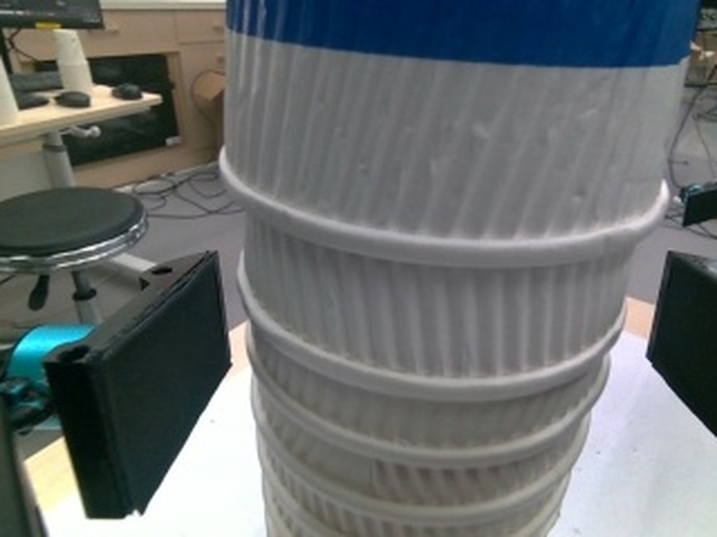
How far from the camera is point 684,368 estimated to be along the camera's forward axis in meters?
0.086

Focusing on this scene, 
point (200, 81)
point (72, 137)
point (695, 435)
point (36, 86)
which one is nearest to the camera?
point (695, 435)

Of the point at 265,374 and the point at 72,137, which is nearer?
the point at 265,374

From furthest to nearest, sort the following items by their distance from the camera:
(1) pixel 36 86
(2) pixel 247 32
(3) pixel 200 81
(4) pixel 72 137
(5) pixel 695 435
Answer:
(3) pixel 200 81, (4) pixel 72 137, (1) pixel 36 86, (5) pixel 695 435, (2) pixel 247 32

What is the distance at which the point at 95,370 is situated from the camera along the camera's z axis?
0.214ft

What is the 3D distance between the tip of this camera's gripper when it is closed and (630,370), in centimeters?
46.4

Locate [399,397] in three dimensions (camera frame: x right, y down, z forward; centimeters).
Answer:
(0.5, 1.7, 6.2)

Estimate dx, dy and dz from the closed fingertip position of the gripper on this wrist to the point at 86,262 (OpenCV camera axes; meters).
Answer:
(-0.542, -0.017, 0.861)

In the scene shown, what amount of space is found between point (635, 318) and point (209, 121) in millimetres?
2671

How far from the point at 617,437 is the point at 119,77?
104.54 inches

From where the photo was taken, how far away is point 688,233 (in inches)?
87.77

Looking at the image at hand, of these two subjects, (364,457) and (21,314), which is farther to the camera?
(21,314)

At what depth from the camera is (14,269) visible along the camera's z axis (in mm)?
930

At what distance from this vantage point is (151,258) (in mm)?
1949

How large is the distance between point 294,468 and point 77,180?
275.3cm

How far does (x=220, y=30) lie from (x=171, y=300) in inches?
117.50

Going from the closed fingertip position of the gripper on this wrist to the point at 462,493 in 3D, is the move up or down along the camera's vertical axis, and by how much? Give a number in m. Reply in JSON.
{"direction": "down", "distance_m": 0.033}

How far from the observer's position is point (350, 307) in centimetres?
6.0

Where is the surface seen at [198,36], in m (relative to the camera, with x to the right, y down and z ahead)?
(-0.838, -1.222, 2.600)

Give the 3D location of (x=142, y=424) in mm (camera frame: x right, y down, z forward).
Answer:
(-32, 23, 74)

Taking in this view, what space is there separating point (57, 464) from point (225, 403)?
0.427 ft

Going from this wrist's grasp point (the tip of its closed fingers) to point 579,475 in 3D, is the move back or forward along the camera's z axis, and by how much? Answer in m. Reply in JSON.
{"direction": "forward", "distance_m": 0.261}

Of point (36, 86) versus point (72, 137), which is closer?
point (36, 86)

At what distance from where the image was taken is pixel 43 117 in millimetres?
1270

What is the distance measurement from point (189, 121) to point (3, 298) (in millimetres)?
1396

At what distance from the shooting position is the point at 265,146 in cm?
5.8

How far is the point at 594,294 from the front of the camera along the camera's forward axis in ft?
0.241
